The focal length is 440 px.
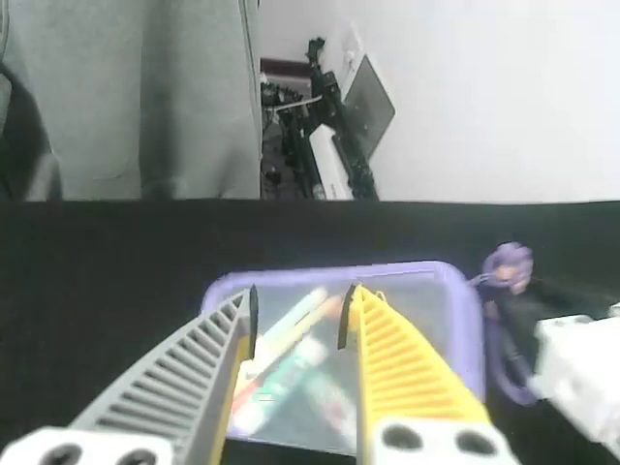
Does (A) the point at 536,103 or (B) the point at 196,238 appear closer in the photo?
(B) the point at 196,238

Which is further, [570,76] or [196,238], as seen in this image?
[570,76]

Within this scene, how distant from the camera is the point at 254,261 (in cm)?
44.3

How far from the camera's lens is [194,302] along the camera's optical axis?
0.404 meters

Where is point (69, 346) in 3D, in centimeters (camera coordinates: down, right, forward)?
(9.7, -18.7, 35.9)

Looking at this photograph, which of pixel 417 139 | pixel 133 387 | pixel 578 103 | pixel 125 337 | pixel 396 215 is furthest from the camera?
pixel 417 139

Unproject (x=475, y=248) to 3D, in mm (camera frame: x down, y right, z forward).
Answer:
(26, 206, 517)

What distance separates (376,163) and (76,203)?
0.998 m

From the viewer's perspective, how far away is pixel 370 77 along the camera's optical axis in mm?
1286

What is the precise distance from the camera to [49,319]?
1.209 feet

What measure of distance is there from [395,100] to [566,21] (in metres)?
0.484

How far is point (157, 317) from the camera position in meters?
0.389

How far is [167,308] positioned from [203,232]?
0.089m

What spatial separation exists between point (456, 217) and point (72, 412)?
44.5cm

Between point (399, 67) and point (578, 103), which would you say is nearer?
point (578, 103)

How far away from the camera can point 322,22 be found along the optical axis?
147.2 cm

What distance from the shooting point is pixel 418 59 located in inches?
42.61

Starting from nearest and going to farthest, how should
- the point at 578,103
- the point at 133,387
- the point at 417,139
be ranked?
the point at 133,387, the point at 578,103, the point at 417,139

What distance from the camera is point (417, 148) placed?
1.124 meters

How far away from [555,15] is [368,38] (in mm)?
607

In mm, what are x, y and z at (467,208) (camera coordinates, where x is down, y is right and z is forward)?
(-22, 211, 554)

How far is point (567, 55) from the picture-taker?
0.741 metres

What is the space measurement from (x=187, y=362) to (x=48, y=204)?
40.1 centimetres
